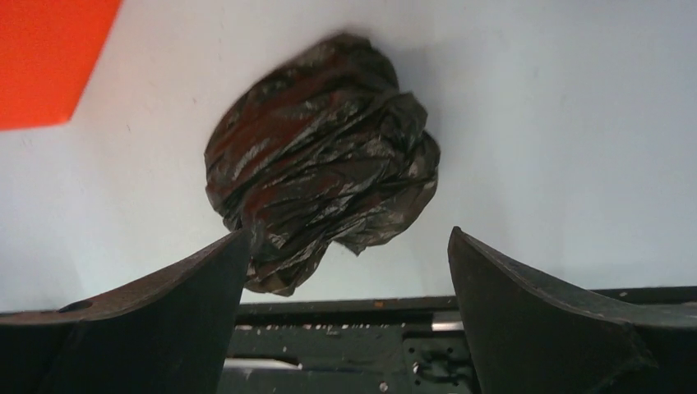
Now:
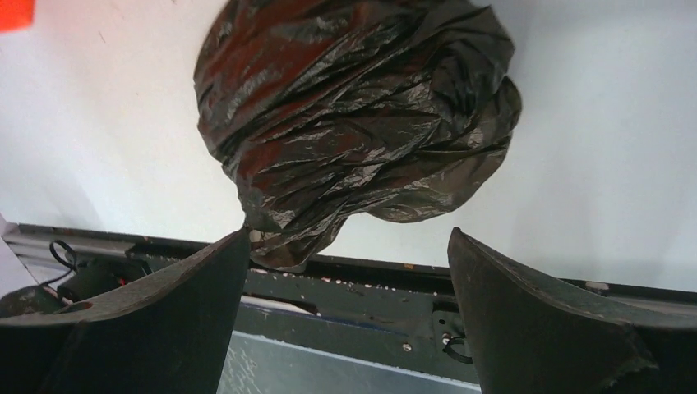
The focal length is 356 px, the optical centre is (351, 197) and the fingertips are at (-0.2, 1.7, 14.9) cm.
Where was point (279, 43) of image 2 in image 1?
[278, 120]
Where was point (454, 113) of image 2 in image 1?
[395, 149]
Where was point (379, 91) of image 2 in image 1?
[348, 145]
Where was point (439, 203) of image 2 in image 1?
[394, 222]
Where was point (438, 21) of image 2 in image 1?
[381, 100]
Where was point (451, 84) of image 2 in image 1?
[391, 130]
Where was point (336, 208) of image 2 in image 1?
[319, 234]
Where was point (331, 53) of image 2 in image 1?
[315, 122]
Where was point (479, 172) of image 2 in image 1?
[420, 199]
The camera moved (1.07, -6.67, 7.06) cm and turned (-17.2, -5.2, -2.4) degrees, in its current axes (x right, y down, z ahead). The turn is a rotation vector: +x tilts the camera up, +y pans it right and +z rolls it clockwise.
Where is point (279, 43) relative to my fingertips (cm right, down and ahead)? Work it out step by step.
Same point in image 1: (278, 120)
Lens distortion: small
Without the rotation = (278, 120) rotated by (17.2, 5.2, 2.4) degrees = (311, -4)
Parallax in y = -4 - 43 = -47 px
Pixels from centre = -4 - 197 = -201 px
Depth = (focal length · move down - pixels from centre · move ahead) / parallax = (356 · (-6.67) - (-201) · 7.06) / (-47) = (-2374.52 - (-1419.06)) / (-47) = -955.46 / (-47) = 20.3 cm
Right of the camera = (x - centre x) · depth / focal length = (279 - 351) · 20.3 / 356 = -4.1 cm
Down from the camera = (y - centre y) · depth / focal length = (43 - 197) · 20.3 / 356 = -8.8 cm
Offset = (right, down, depth) - fingertips = (-4.1, -8.8, 20.3) - (-0.2, 1.7, 14.9) = (-3.9, -10.5, 5.4) cm
If I closed now, would that point be between the fingertips? no
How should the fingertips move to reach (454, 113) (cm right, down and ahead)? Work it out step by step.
Same point in image 1: (395, 149)
Lens distortion: small
Without the rotation = (395, 149) rotated by (17.2, 5.2, 2.4) degrees = (439, 33)
Parallax in y = 33 - 113 = -80 px
Pixels from centre = 33 - 197 = -164 px
Depth = (focal length · move down - pixels from centre · move ahead) / parallax = (356 · (-6.67) - (-164) · 7.06) / (-80) = (-2374.52 - (-1157.84)) / (-80) = -1216.68 / (-80) = 15.2 cm
Right of the camera = (x - centre x) · depth / focal length = (454 - 351) · 15.2 / 356 = 4.4 cm
Down from the camera = (y - centre y) · depth / focal length = (113 - 197) · 15.2 / 356 = -3.6 cm
Offset = (right, down, depth) - fingertips = (4.4, -3.6, 15.2) - (-0.2, 1.7, 14.9) = (4.6, -5.3, 0.3) cm
If I closed now, would that point be between the fingertips? no
